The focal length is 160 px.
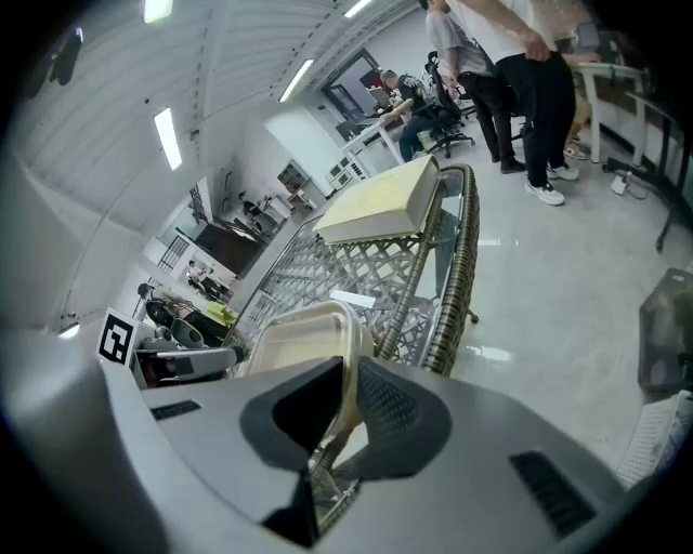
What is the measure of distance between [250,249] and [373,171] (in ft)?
16.644

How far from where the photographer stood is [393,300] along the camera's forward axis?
0.175 meters

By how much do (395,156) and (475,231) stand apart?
1.769 m

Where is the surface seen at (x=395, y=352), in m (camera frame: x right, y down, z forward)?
(0.041, 0.067, 0.138)

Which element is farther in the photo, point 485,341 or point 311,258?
point 485,341

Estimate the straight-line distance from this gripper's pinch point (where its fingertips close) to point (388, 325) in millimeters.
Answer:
69

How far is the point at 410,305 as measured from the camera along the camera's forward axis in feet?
0.504

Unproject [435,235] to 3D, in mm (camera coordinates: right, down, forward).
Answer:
(103, -52, 182)

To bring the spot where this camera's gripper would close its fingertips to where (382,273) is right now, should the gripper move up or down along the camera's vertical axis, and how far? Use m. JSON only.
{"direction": "up", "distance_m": 0.060}

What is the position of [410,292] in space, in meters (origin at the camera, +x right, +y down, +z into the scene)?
(0.062, 0.015, 0.163)

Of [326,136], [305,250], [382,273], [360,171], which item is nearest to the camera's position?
[382,273]

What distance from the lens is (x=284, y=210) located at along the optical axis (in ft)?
14.296

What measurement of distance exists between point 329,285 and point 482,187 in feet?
4.621

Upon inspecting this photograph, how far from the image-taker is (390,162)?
7.152 ft

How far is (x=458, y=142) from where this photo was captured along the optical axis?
152.6cm

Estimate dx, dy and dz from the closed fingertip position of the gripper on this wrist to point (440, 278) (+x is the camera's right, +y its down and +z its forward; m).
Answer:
(0.096, -0.053, 0.044)

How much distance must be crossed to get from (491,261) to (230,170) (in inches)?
242.78

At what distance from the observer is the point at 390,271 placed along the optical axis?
20.5 cm

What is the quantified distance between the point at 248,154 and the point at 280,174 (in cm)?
108.8

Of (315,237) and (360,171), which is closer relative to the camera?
(315,237)

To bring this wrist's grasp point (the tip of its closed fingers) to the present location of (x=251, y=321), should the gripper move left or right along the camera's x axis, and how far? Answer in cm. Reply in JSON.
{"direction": "left", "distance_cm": 27.7}

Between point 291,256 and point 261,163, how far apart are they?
176.26 inches

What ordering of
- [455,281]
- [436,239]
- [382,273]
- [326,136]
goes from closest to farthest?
[455,281] → [436,239] → [382,273] → [326,136]

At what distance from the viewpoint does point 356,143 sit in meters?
1.469

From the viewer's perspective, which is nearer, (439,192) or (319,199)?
(439,192)

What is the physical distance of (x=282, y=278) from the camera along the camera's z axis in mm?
460

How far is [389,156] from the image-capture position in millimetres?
2153
